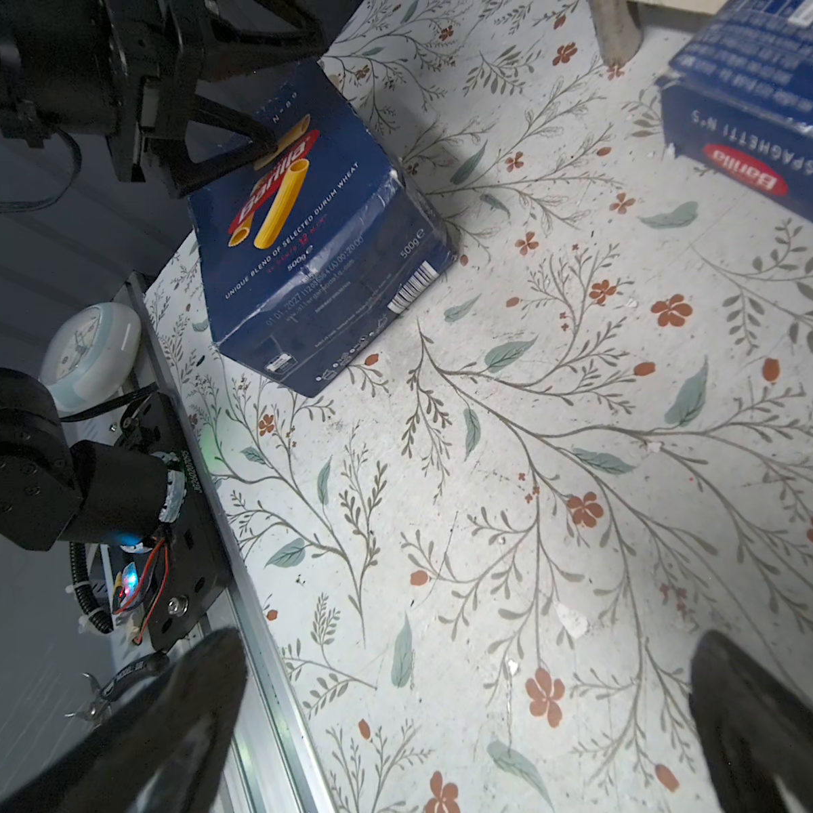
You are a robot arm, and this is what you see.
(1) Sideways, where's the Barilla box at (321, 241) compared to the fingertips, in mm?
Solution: Best guess: 81 millimetres to the left.
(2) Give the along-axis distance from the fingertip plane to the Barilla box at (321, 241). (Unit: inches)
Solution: Roughly 7.4 inches.
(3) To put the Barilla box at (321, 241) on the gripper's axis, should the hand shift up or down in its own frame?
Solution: It's up in the gripper's frame.
